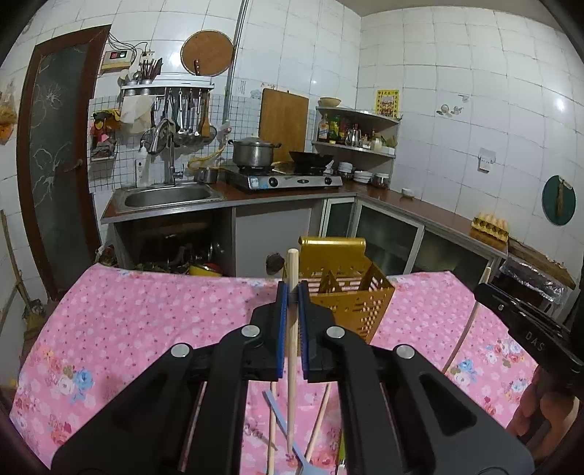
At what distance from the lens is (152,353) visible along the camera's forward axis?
0.258 metres

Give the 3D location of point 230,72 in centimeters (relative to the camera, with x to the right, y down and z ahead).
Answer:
(-41.5, -108.3, 120.3)

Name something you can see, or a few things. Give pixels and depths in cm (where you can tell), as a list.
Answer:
- pink floral cloth (152, 314): 33.0 cm
- wooden chopstick (291, 329)
- steel pot (254, 151): 120.2 cm
- dark wok (310, 159): 143.8 cm

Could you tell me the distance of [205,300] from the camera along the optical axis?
396 millimetres

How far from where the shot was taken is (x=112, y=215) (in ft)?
2.306

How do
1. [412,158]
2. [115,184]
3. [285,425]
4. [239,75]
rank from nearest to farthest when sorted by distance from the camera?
[285,425]
[115,184]
[239,75]
[412,158]

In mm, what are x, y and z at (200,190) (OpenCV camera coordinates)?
(-489, -225, 1130)

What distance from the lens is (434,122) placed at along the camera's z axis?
1407 millimetres

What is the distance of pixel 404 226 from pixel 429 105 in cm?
111.3

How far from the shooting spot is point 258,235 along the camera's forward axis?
1.242 metres

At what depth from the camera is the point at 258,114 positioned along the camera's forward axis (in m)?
1.481

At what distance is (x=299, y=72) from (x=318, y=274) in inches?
70.86

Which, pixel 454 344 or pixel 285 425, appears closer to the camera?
pixel 285 425

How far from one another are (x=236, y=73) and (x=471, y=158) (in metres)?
1.820

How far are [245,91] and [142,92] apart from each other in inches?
28.56

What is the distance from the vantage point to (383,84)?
1667mm

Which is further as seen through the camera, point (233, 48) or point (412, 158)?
point (412, 158)

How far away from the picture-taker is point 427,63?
1.253 m
